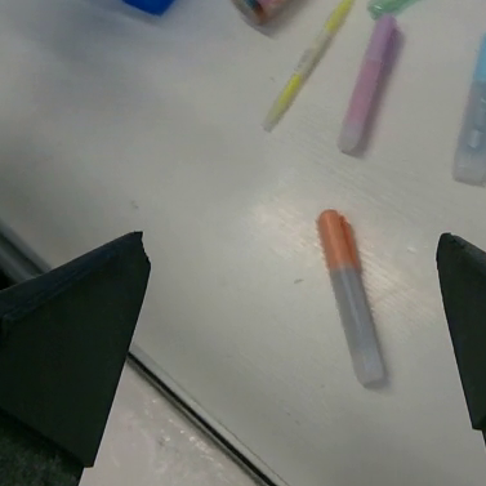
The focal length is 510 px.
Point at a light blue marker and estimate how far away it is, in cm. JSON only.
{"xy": [480, 108], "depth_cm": 35.7}
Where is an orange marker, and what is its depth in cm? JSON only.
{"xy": [349, 294], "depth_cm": 33.5}
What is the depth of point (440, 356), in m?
0.318
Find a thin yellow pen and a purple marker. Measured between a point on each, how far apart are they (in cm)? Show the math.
Thin yellow pen: at (308, 61), depth ≈ 42.5 cm
Purple marker: at (366, 87), depth ≈ 38.8 cm
Offset in the image plane ≈ 5.3 cm
Depth offset = 42.5 - 38.8 = 3.7 cm
Distance = √(offset in the image plane² + depth offset²) = √(5.3² + 3.7²) = 6.5 cm
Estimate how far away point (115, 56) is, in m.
0.499
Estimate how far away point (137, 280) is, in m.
0.141
